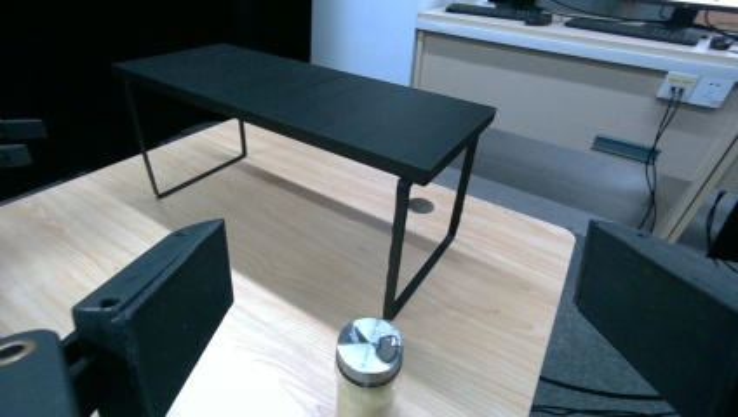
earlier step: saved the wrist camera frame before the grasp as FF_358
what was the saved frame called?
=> it was FF_358
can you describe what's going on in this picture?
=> a small black table-like stand with thin metal legs sits on a light wood-grain tabletop, with a shiny-topped container in front of it. dark gripper fingers come in from the left and right sides. behind, there's another desk with keyboards and some power outlets with cables hanging down.
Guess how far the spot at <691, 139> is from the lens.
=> ~152.0 cm
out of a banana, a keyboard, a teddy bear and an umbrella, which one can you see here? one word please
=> keyboard
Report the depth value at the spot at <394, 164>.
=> ~36.2 cm
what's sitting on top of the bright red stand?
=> the stand is black, and nothing's on it
